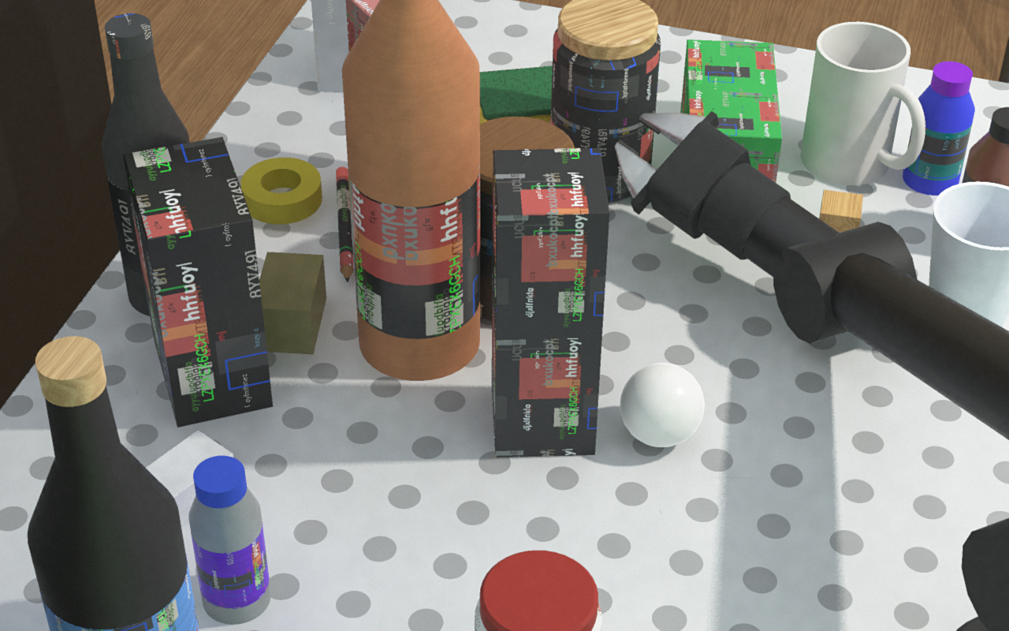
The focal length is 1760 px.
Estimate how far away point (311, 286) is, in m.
1.25
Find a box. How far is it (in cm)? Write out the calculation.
Location: (547, 300)
Opposite edges: (492, 302), (604, 302)
Apparent span = 604 - 492 = 112 px
Real span ~ 7.0 cm
Depth = focal length * real span / apparent span = 1760 * 7.0 / 112 = 110.0 cm
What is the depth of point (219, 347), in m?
1.17
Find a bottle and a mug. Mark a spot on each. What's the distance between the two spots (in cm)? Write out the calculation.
Bottle: pixel (943, 130), depth ~ 136.8 cm
Mug: pixel (858, 105), depth ~ 136.7 cm
Offset in the image plane ~ 6.9 cm
Depth offset = 136.8 - 136.7 = 0.1 cm
Total distance = sqrt(offset in the image plane**2 + depth offset**2) = sqrt(6.9**2 + 0.1**2) = 6.9 cm
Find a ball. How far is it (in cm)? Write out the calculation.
Location: (661, 405)
Opposite edges: (619, 405), (704, 405)
Apparent span = 704 - 619 = 85 px
Real span ~ 5.6 cm
Depth = focal length * real span / apparent span = 1760 * 5.6 / 85 = 116.0 cm
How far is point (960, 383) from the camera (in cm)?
102.6
